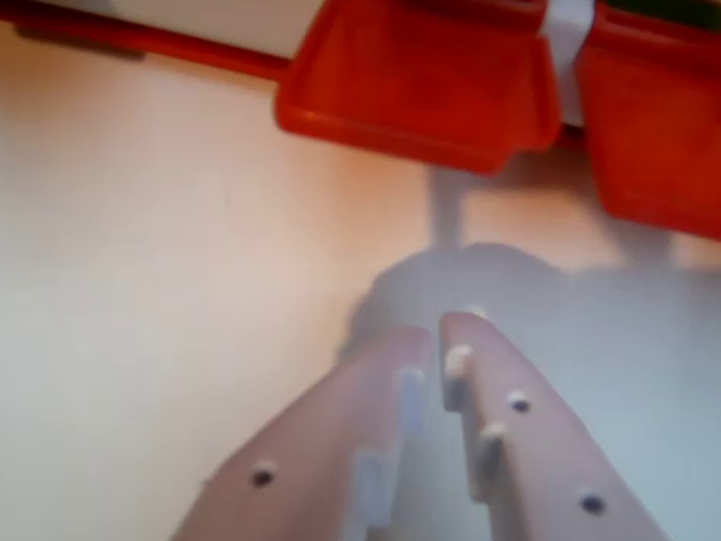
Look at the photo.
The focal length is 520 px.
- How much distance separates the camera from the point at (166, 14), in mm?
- 78 millimetres
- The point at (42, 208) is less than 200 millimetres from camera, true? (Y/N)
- Y
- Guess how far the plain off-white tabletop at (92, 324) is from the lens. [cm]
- 9.4 centimetres
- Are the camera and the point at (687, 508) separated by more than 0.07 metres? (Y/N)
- Y
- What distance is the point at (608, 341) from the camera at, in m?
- 0.093 metres
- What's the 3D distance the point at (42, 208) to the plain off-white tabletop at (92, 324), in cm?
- 2.2 centimetres
